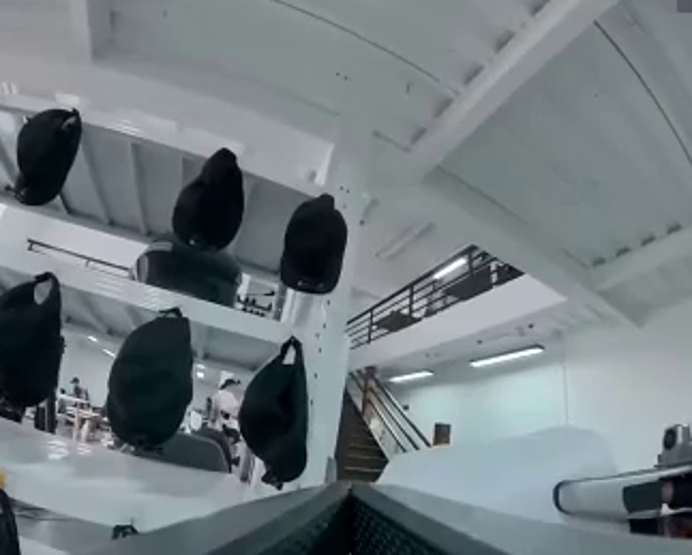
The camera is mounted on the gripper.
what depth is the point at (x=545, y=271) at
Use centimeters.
230.6 cm, roughly.
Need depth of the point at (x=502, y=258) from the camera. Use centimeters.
It's roughly 225.1 cm from the lens.
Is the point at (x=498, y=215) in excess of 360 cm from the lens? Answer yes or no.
no
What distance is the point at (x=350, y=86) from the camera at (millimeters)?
1598 mm from the camera.
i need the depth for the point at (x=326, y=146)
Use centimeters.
It's 167.2 cm away.
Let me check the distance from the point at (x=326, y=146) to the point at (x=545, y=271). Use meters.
About 1.867 m apart.
